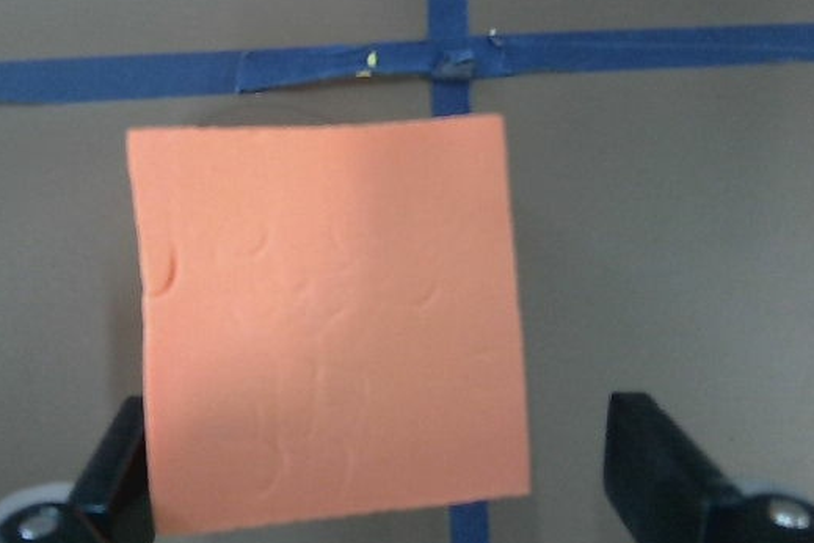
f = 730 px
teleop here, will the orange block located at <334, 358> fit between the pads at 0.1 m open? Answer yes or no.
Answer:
yes
